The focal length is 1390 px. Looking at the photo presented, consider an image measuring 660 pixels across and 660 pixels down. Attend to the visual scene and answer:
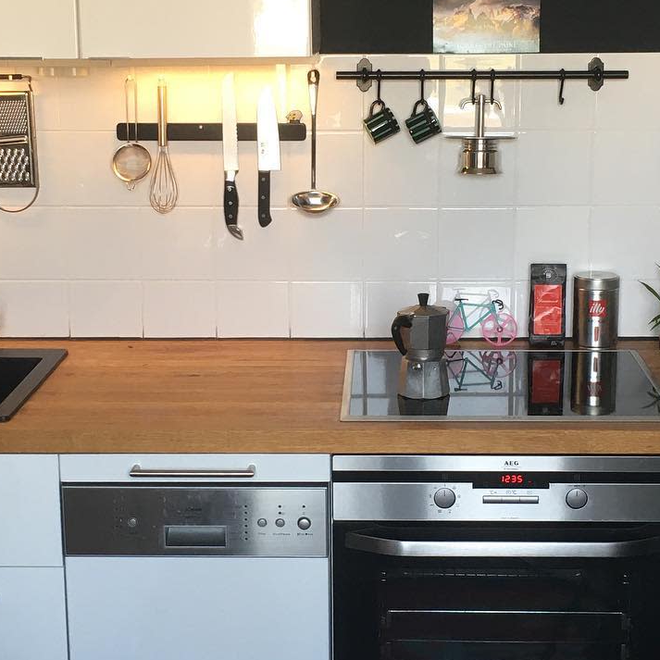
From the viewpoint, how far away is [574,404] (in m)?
2.66

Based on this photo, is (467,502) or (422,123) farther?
(422,123)

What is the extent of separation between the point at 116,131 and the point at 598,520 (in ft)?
4.53

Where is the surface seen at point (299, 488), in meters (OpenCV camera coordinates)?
(-0.06, 0.29, 2.55)

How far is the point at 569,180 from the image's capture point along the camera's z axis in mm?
3119

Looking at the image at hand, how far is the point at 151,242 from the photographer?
3171mm

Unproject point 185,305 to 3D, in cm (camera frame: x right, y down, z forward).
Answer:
(-33, -6, 319)

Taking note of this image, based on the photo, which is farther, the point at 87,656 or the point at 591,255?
the point at 591,255

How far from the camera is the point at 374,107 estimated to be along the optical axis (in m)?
3.08

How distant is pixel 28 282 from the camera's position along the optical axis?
3.20 meters

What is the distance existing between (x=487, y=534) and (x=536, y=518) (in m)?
0.09

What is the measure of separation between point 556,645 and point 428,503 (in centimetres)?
37

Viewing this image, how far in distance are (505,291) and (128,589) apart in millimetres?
1128

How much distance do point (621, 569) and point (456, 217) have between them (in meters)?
0.94

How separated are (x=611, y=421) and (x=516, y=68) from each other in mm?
924

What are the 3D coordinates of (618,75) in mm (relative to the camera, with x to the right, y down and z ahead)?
(638, -562, 3057)

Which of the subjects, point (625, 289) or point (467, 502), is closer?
point (467, 502)

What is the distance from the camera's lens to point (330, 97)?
309cm

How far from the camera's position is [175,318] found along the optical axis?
3201 mm

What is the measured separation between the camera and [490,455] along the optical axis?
8.24 ft

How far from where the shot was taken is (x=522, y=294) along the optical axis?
10.4ft
